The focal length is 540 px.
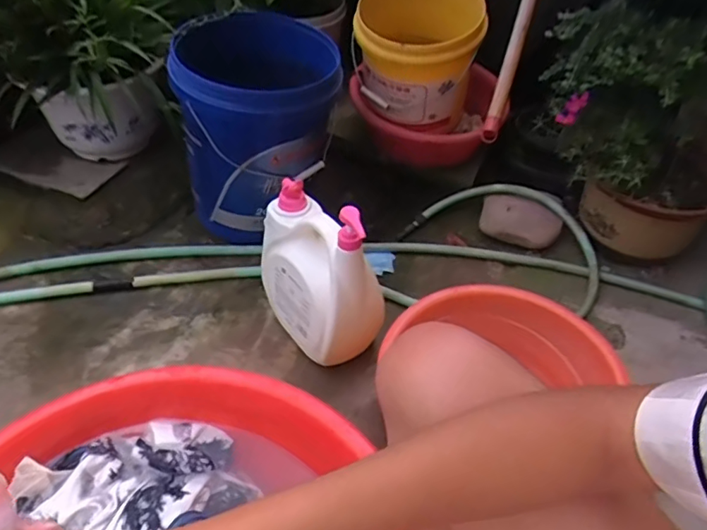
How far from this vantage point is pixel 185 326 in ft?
3.30

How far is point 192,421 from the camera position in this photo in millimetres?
725

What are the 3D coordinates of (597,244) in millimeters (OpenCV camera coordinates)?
(491, -41, 1089)

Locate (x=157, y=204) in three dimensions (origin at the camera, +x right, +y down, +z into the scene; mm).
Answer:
(-427, -133, 1177)

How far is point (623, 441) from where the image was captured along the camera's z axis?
0.30 meters

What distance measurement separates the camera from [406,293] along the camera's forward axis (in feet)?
3.46

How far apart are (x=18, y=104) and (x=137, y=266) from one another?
409 millimetres

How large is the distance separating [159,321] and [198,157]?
0.32 meters

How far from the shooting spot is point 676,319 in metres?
0.99

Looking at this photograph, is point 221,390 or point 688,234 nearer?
point 221,390

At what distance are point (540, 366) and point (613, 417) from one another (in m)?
0.62

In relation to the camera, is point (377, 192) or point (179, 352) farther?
point (377, 192)

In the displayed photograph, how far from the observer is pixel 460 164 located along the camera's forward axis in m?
1.20

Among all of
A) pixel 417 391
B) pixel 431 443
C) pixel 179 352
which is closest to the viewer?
pixel 431 443

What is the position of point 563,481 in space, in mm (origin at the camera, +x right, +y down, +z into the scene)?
(120, 123, 308)

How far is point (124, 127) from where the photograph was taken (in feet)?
3.96

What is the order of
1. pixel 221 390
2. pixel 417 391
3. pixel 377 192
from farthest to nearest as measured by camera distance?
pixel 377 192, pixel 221 390, pixel 417 391

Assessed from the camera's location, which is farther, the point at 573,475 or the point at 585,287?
the point at 585,287

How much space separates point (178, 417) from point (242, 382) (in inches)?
3.97

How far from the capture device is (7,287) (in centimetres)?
102.6

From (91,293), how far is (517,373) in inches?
34.96

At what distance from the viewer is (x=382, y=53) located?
107.0cm

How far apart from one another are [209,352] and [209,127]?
15.68 inches
